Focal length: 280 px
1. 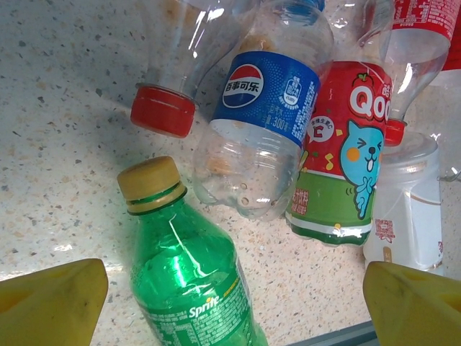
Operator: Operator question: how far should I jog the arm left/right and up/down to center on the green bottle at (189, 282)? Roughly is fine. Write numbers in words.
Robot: Left: two centimetres and down: three centimetres
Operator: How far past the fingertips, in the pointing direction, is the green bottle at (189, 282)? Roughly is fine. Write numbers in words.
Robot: Three centimetres
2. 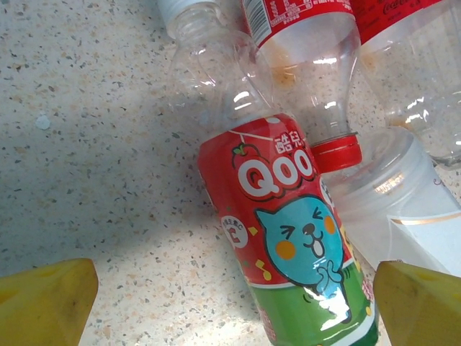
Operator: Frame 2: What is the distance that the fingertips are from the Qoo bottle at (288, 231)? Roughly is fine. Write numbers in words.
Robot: Four centimetres
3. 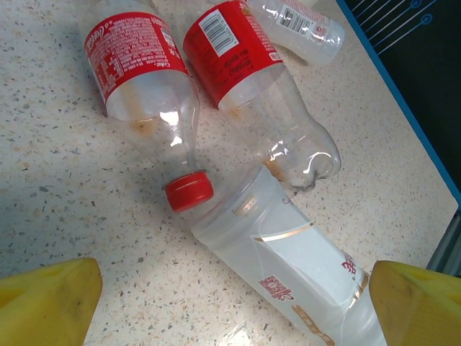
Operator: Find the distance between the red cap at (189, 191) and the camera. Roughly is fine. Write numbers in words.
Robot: Seventeen centimetres
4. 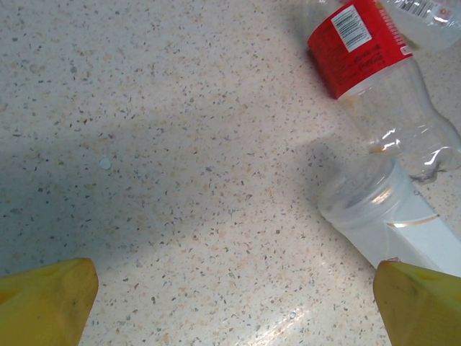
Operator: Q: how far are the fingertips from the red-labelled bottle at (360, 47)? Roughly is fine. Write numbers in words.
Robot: Twenty-three centimetres
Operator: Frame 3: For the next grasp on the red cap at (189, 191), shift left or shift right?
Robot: Left
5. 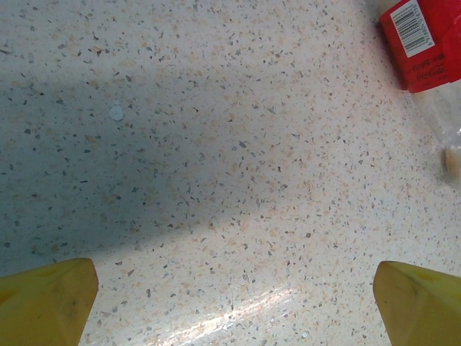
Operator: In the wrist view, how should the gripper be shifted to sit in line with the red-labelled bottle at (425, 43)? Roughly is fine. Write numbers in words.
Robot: Right: thirteen centimetres and up: six centimetres
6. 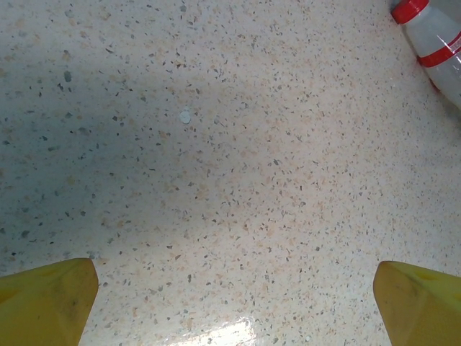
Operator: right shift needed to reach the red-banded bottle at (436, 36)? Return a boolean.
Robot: True
